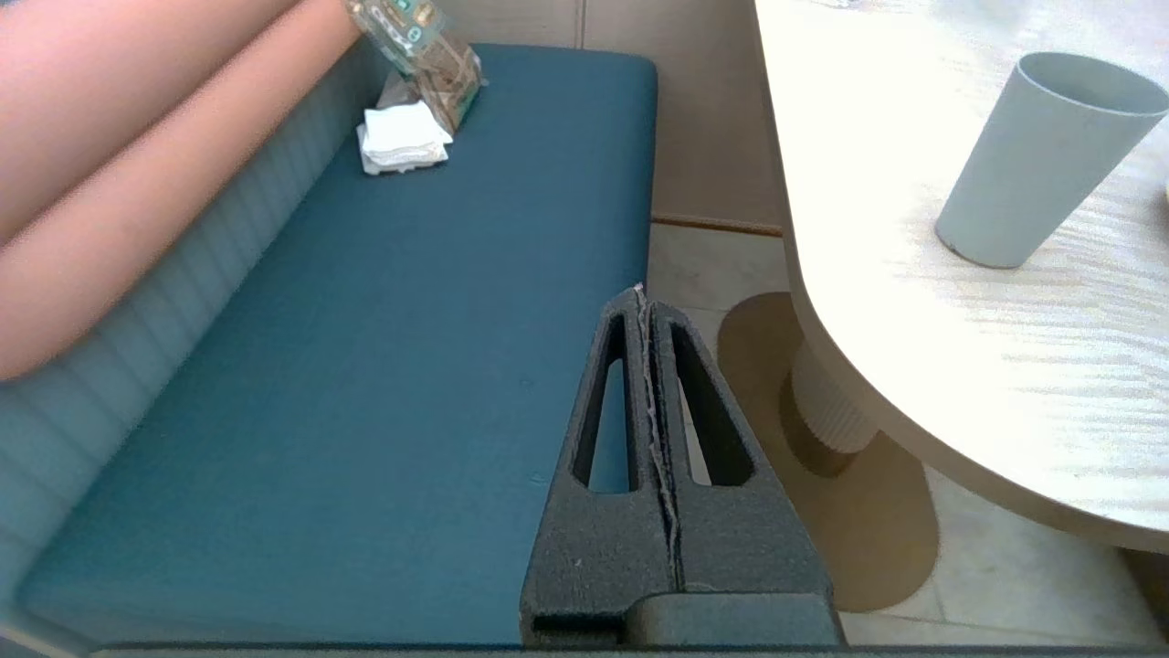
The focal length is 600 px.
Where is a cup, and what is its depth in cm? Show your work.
Location: (1040, 169)
Edge pixels: (993, 108), (1086, 197)
Span in the image = sqrt((1086 - 993)^2 + (197 - 108)^2) = 129 px
Actual span: about 7.3 cm
Depth = focal length * actual span / span in the image = 600 * 7.3 / 129 = 34.0 cm
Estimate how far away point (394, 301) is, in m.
0.767
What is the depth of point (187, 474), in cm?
59.0
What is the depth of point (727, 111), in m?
1.464
